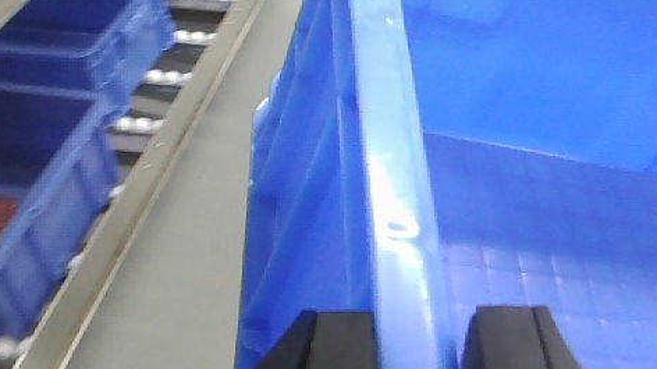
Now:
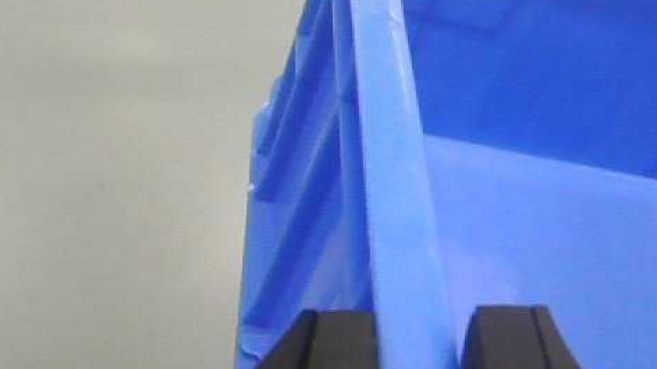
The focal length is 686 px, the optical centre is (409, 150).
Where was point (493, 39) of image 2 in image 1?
[490, 38]
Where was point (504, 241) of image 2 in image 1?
[502, 239]
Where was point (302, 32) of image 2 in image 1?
[301, 28]
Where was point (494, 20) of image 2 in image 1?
[492, 18]
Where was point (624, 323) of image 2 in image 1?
[621, 320]
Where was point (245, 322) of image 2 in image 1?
[246, 320]
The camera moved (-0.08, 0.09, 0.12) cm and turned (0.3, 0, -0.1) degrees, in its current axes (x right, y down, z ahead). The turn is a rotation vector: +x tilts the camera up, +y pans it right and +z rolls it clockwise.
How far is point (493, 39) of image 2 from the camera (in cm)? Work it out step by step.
In image 1: (490, 38)
Lens distortion: small
Without the rotation = (490, 38) rotated by (-0.3, 0, 0.1) degrees = (490, 42)
Disparity in x = 490 − 493 = -3 px, too small to triangulate
Depth ≈ 35.8 cm
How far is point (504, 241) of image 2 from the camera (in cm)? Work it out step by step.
In image 1: (502, 239)
Lens distortion: small
Without the rotation = (502, 239) rotated by (-0.3, 0, 0.1) degrees = (502, 243)
Disparity in x = 502 − 504 = -2 px, too small to triangulate
Depth ≈ 38.4 cm
